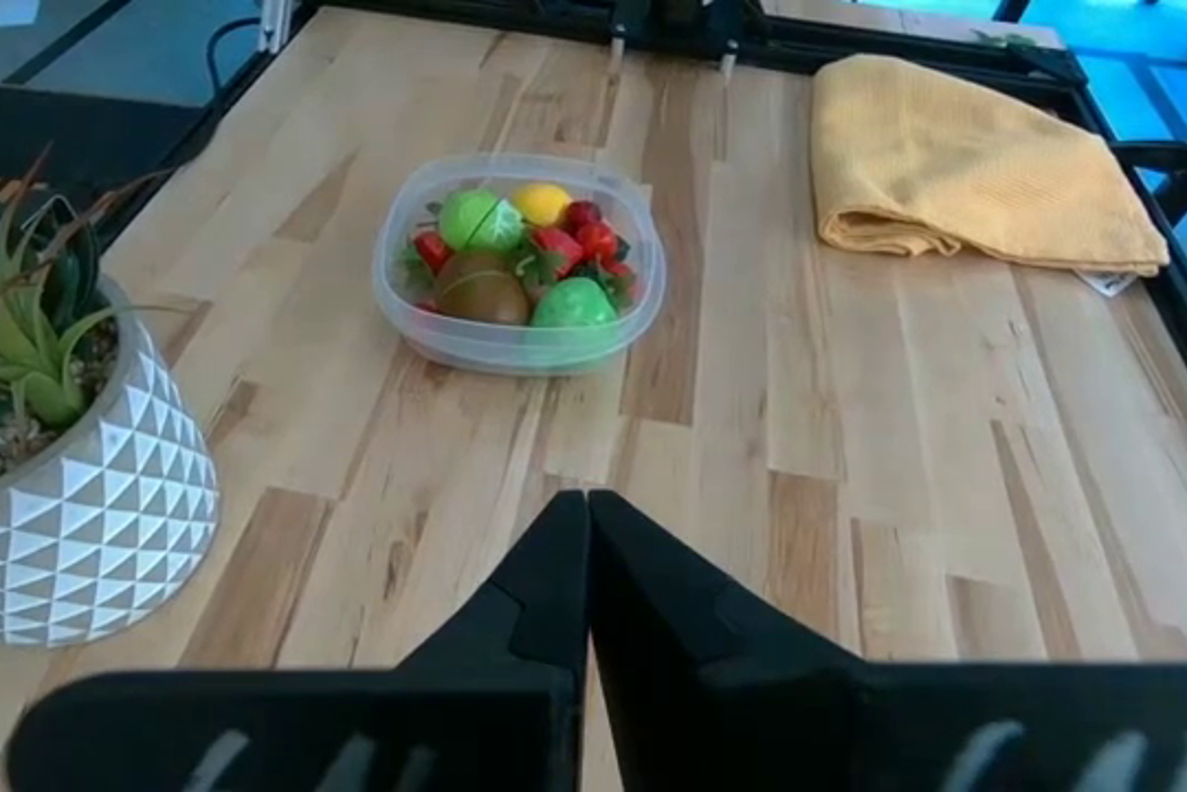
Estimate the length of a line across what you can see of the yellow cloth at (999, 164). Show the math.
Real span ~ 22.6 cm
Opposite edges: (813, 149), (1122, 175)
Span in pixels = sqrt((1122 - 813)**2 + (175 - 149)**2) = 310 px
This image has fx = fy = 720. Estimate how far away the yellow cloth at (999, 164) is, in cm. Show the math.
Distance = focal length * real span / span in pixels = 720 * 22.6 / 310 = 52.5 cm
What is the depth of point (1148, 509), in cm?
39.0
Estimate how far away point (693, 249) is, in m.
0.51
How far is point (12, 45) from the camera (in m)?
2.14
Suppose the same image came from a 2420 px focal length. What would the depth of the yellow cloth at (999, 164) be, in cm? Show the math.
Distance = focal length * real span / span in pixels = 2420 * 22.6 / 310 = 176.4 cm
